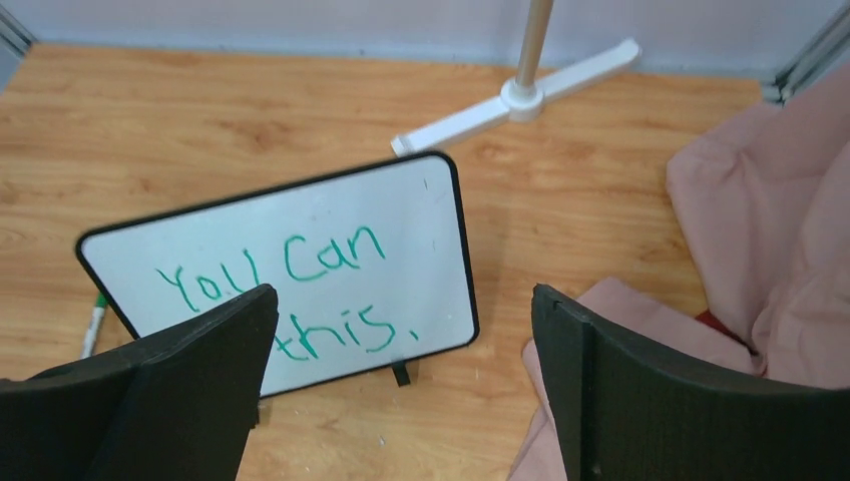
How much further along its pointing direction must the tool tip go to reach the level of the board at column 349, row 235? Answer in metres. 0.148 metres.
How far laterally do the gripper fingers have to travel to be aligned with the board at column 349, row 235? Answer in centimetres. 5.3 centimetres left.
